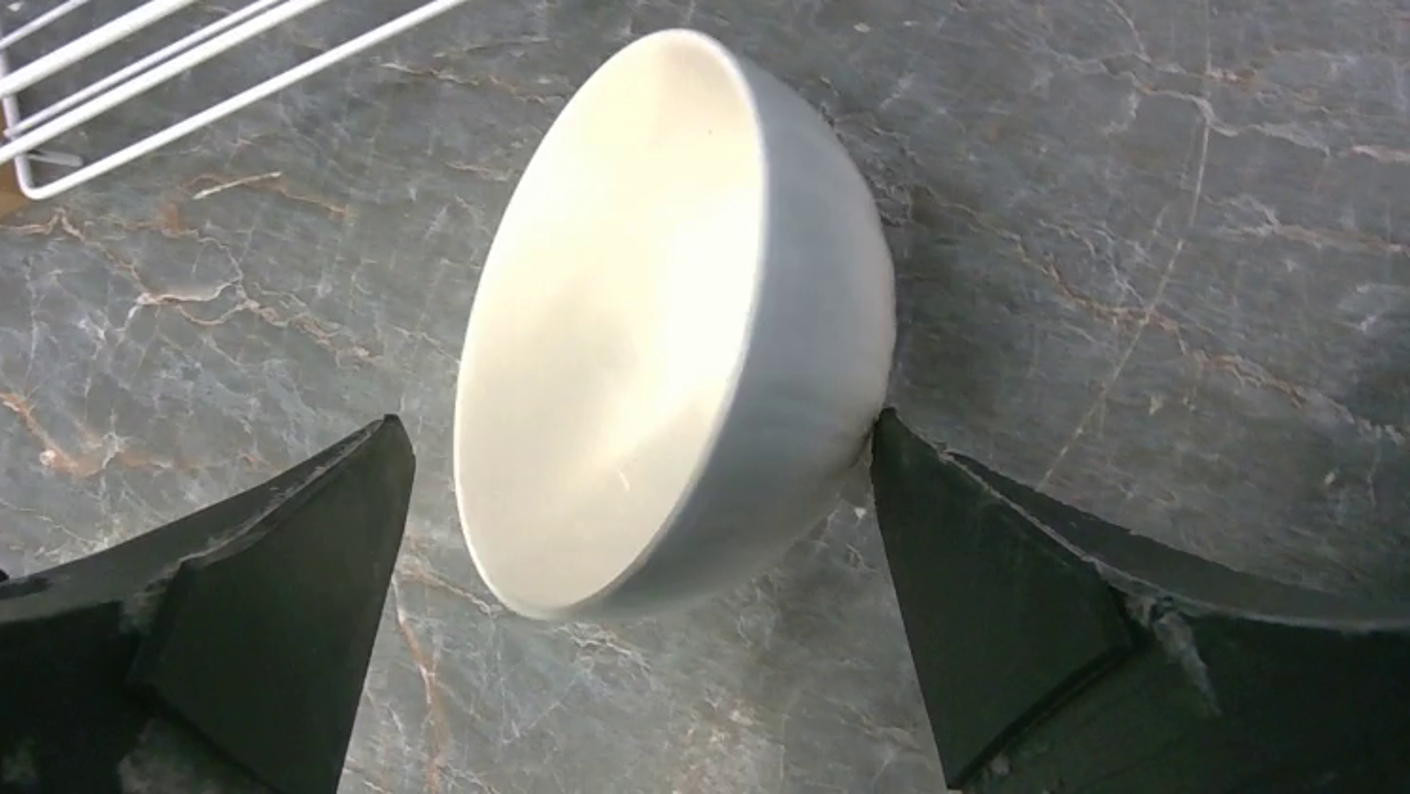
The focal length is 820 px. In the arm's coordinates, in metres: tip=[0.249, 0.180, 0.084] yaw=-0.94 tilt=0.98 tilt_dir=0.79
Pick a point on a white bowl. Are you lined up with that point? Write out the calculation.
White bowl: pixel (683, 322)
Where the gripper would land, going straight down: (687, 428)
Offset right in the image ≈ -0.001 m
Offset up in the image ≈ 0.026 m
Image right, in the arm's axes = (cos(yaw), sin(yaw)) = (cos(-0.94), sin(-0.94)) = (0.590, -0.808)
Image up, in the arm's axes = (-sin(yaw), cos(yaw)) = (0.808, 0.590)
Move = offset right × image right + offset up × image up = -0.001 × (0.590, -0.808) + 0.026 × (0.808, 0.590) = (0.020, 0.016) m
New position = tip + move = (0.249, 0.180) + (0.020, 0.016) = (0.269, 0.196) m
Distance to move = √(0.020² + 0.016²) = 0.026 m
Lined up (within 0.02 m)? 0.026 ≥ 0.02, so no
